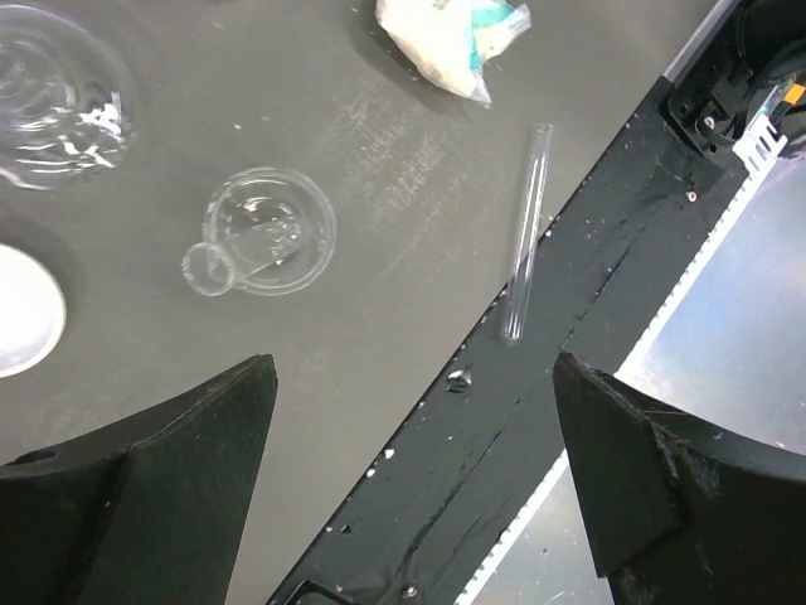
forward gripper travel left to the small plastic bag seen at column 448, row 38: 20.5 cm
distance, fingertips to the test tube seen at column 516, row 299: 20.8 cm
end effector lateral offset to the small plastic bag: right by 1.9 cm
